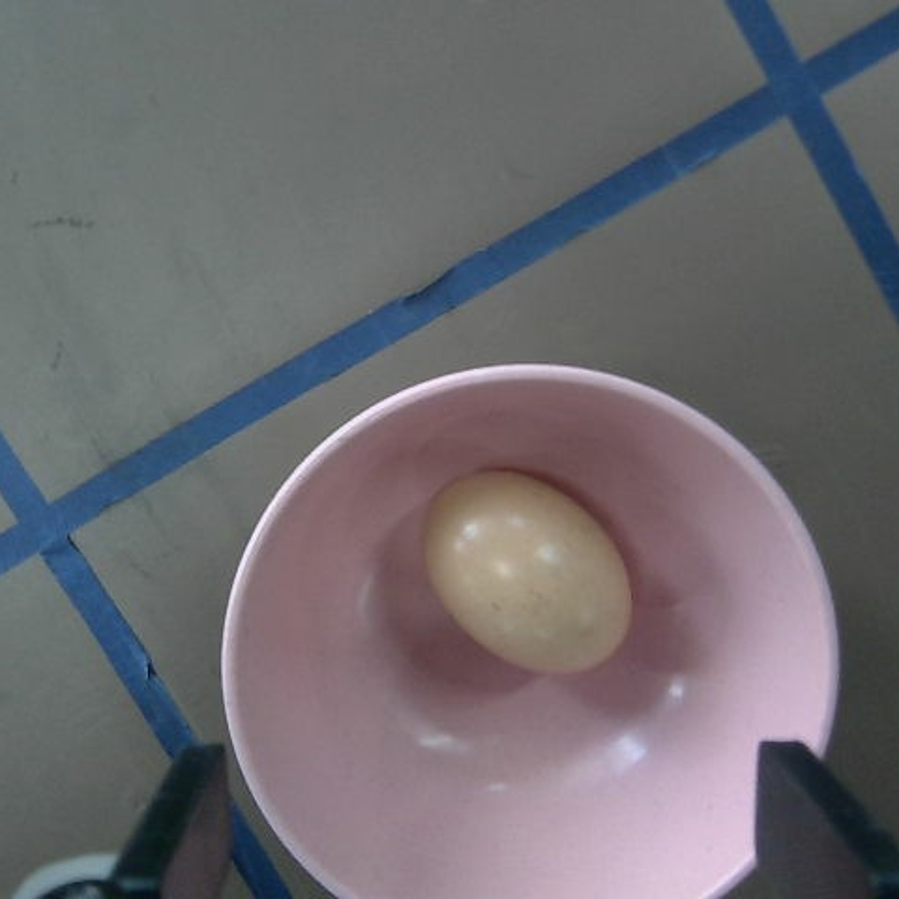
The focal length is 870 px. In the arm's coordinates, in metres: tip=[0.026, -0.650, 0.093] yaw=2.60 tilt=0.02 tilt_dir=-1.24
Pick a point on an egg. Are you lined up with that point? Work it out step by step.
Egg: pixel (529, 572)
Going straight down, the gripper lands at: (469, 636)
Error right in the picture ~ 0.014 m
Error up in the picture ~ 0.024 m
Picture right, in the arm's axes = (cos(yaw), sin(yaw)) = (cos(2.60), sin(2.60)) = (-0.857, 0.516)
Picture up, in the arm's axes = (-sin(yaw), cos(yaw)) = (-0.516, -0.857)
Move = error right * picture right + error up * picture up = 0.014 * (-0.857, 0.516) + 0.024 * (-0.516, -0.857) = (-0.024, -0.013) m
New position = tip + move = (0.026, -0.650) + (-0.024, -0.013) = (0.002, -0.663) m
Length of the move = sqrt((-0.024)**2 + (-0.013)**2) = 0.027 m
Lined up (within 0.02 m)? 0.027 >= 0.02, so no
